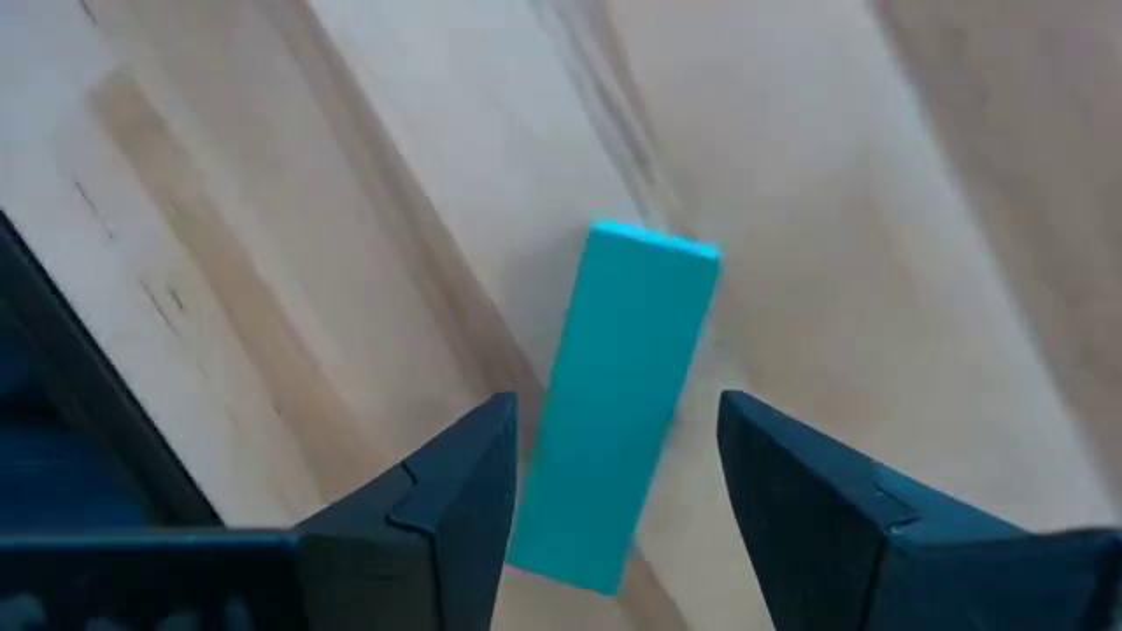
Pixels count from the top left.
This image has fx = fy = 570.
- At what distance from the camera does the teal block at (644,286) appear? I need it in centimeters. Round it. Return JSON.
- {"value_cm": 10}
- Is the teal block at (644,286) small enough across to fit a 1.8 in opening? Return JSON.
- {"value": true}
